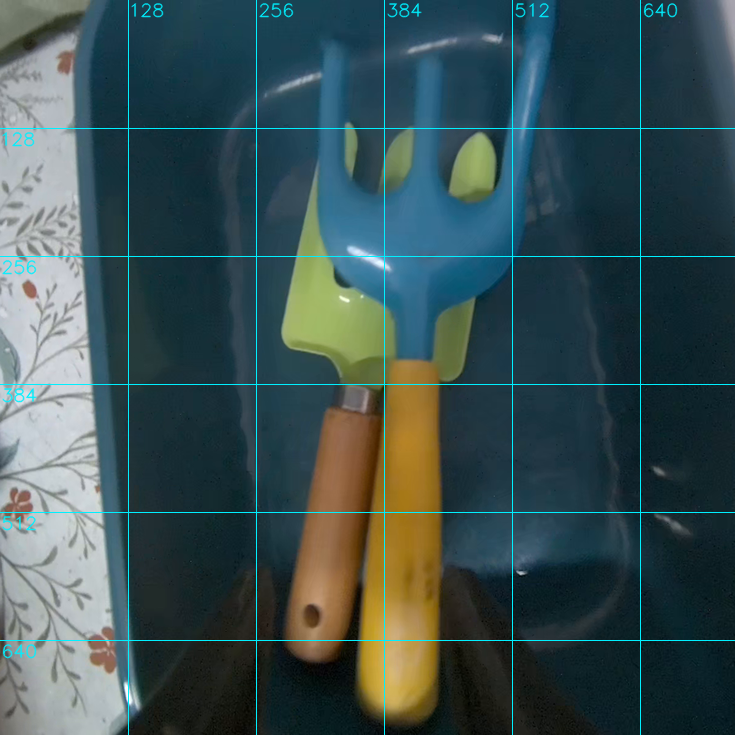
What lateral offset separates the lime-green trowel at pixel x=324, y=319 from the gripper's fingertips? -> 1.3 centimetres to the left
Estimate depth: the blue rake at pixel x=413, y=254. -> ~12.4 centimetres
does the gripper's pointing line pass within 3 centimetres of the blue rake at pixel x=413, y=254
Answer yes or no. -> no
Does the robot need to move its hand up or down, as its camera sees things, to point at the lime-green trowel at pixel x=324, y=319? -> up
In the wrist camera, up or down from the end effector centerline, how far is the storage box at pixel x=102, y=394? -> 3.0 centimetres up
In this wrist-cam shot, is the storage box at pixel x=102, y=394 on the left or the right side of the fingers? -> left
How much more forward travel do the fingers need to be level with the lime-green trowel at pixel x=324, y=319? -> ~8.5 centimetres
